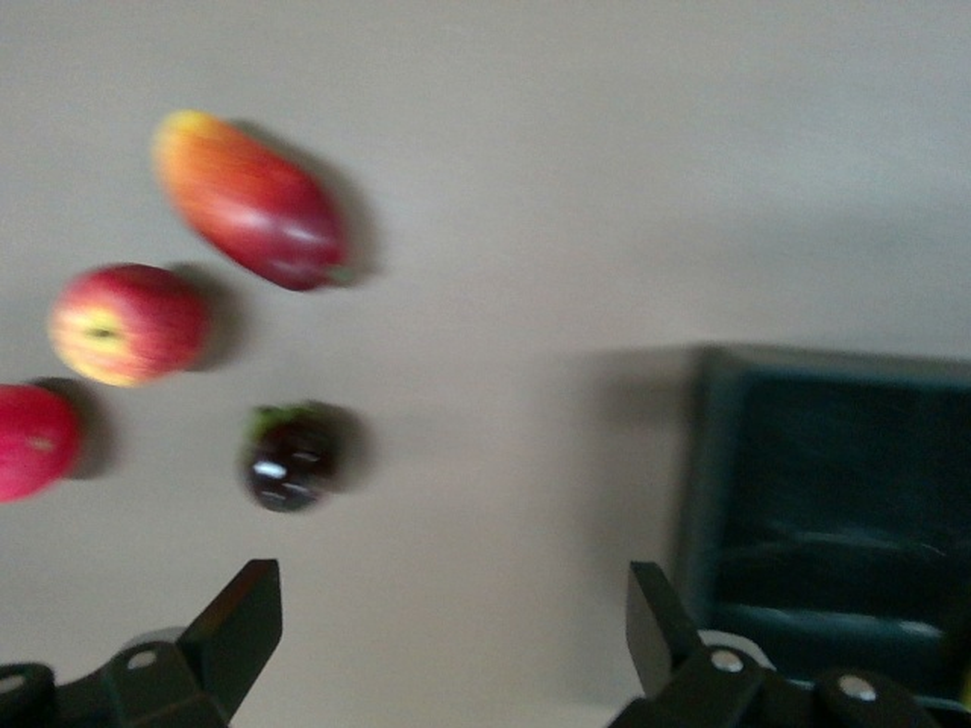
Which of the red-yellow oblong fruit at (234, 190) or the red apple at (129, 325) leaves more empty space between itself and the top of the image? Answer: The red apple
After mirroring the image top-to-bottom, on which side of the gripper, left or right, would the red-yellow oblong fruit at (234, 190) sit? Answer: Left
